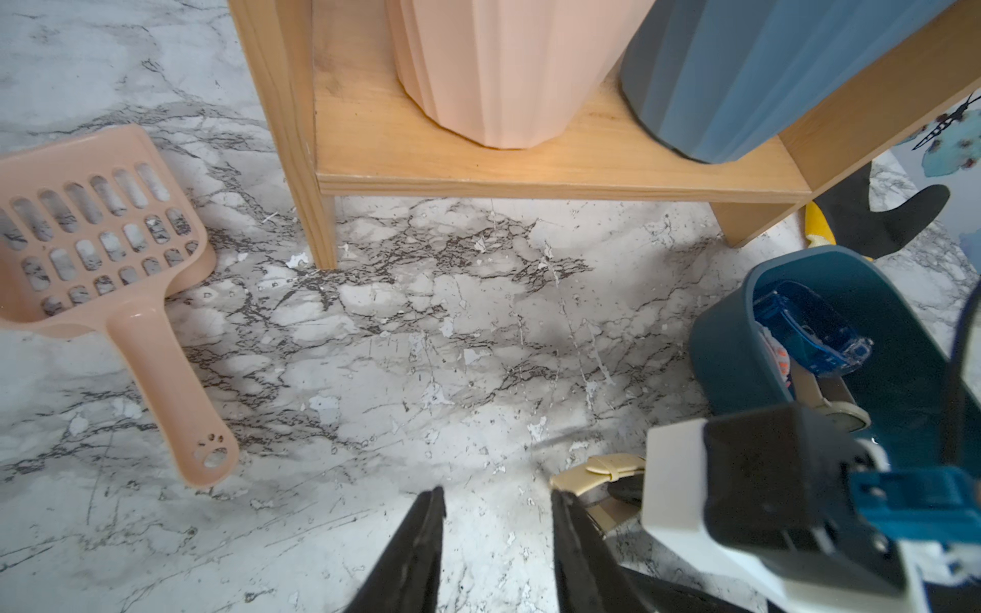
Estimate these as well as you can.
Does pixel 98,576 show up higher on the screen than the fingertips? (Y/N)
N
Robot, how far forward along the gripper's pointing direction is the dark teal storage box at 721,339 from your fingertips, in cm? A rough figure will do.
14 centimeters
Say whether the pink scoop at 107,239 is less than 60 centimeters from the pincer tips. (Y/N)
Y
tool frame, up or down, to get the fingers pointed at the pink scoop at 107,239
up
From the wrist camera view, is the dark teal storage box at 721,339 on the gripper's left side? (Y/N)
N
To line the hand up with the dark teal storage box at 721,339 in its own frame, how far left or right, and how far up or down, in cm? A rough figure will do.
15 centimeters to the right / 3 centimeters down
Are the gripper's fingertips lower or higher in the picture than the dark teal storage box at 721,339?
lower
